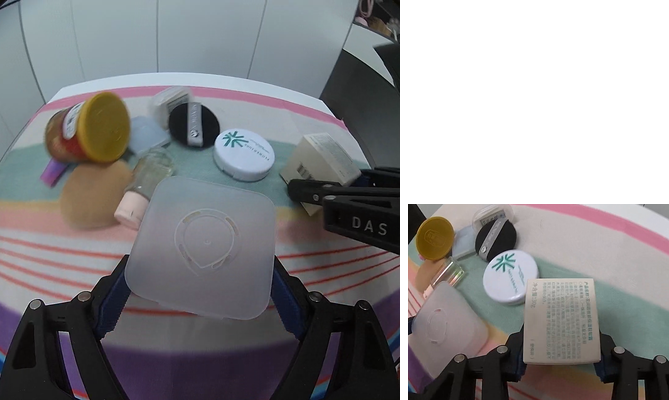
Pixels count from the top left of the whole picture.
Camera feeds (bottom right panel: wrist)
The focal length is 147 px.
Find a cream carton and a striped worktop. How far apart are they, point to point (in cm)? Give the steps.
Cream carton: pixel (561, 322), depth ≈ 7.9 cm
Striped worktop: pixel (629, 267), depth ≈ 14.8 cm
Gap across the image ≈ 8.6 cm
Depth gap = 14.8 − 7.9 = 6.9 cm
Straight-line distance = √(gap across the image² + depth gap²) = √(8.6² + 6.9²) = 11.0 cm
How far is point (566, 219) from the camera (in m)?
0.181
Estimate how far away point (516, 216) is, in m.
0.188
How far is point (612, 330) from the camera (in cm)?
12.2
